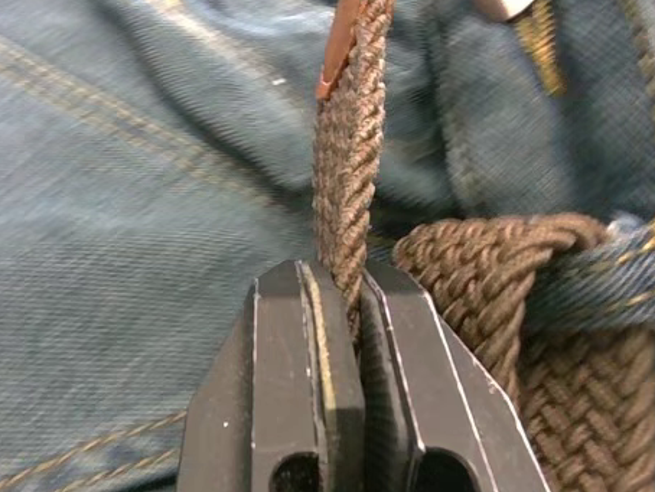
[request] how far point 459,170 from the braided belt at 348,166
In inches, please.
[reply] Measured in 3D, the distance from point 459,170 to the braided belt at 348,166 is 1.6 in.
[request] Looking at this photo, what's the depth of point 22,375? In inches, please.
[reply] The z-distance from the camera to point 22,375 is 4.5 in.
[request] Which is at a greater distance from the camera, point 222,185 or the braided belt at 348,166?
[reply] In terms of distance to the camera, between point 222,185 and the braided belt at 348,166 the larger belongs to point 222,185.
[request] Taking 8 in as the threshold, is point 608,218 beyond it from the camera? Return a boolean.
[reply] False
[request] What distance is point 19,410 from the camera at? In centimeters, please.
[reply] Relative to the camera, point 19,410 sits at a depth of 11.1 cm.
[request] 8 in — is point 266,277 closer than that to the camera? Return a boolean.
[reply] True
